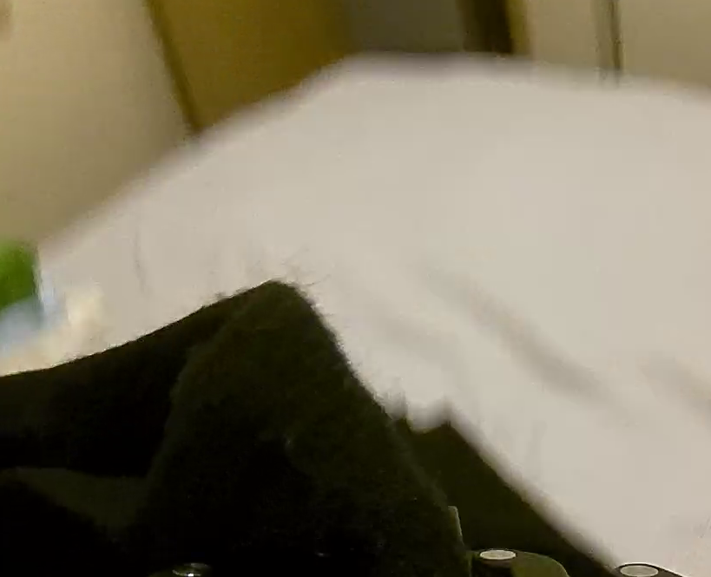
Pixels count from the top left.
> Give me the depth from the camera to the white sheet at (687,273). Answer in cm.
58.1 centimetres.
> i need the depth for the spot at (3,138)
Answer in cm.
160.9 centimetres.
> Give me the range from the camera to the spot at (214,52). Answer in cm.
197.4 centimetres.
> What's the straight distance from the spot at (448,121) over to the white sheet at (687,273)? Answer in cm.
53.3 centimetres.
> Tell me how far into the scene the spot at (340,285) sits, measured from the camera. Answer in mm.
685 millimetres.
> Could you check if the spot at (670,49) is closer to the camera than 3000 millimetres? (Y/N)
Y.
